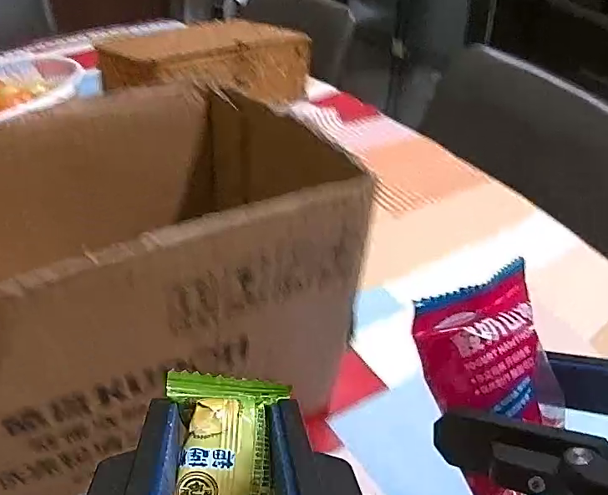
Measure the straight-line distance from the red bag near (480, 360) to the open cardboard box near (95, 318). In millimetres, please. 121 millimetres.
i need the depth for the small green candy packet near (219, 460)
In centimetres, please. 10.9 centimetres.
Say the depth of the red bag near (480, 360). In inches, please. 5.7 inches.
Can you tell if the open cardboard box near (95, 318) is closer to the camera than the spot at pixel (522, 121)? Yes.
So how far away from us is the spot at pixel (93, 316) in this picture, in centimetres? 15.5 centimetres.
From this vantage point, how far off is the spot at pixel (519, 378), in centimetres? 14.5 centimetres.
